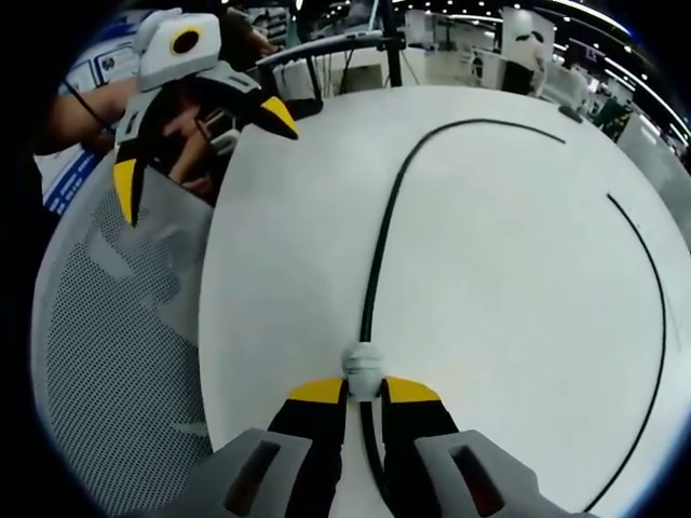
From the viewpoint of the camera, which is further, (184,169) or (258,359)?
(184,169)

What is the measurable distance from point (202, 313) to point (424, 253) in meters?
0.19

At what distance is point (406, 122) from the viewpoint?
28.2 centimetres

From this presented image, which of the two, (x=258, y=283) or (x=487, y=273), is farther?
(x=258, y=283)

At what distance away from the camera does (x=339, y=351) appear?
0.14 meters

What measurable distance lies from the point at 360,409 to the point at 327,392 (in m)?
0.04

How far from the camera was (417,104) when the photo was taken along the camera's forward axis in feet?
1.07

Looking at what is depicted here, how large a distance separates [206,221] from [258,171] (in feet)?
0.30

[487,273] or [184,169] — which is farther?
[184,169]

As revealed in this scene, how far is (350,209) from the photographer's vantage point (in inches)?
7.75

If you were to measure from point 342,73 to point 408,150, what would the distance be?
1.91 meters

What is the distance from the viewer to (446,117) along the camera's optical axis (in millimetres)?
288

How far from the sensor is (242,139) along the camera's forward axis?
33.8cm

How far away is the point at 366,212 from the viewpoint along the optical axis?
7.61 inches

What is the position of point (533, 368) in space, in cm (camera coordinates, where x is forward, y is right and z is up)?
(10.8, 12.0, -6.7)

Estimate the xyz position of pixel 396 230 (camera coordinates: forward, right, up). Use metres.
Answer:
(0.179, 0.033, 0.031)

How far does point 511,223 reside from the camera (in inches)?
6.64
